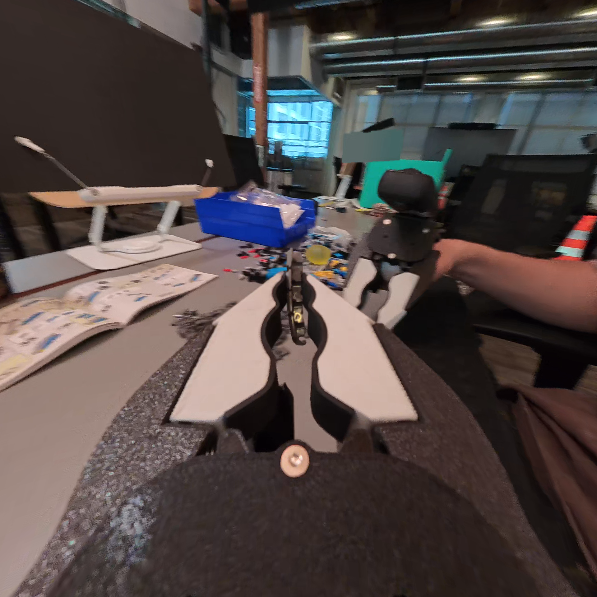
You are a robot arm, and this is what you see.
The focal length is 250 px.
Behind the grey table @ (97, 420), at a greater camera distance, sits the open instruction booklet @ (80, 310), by 11.5 cm.
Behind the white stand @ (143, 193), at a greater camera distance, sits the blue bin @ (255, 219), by 19.0 cm.
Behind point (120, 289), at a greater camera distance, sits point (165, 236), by 29.4 cm.
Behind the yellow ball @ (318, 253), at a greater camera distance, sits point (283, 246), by 10.8 cm.
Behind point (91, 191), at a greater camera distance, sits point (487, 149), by 447.3 cm.
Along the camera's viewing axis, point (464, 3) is 360.5 cm out.
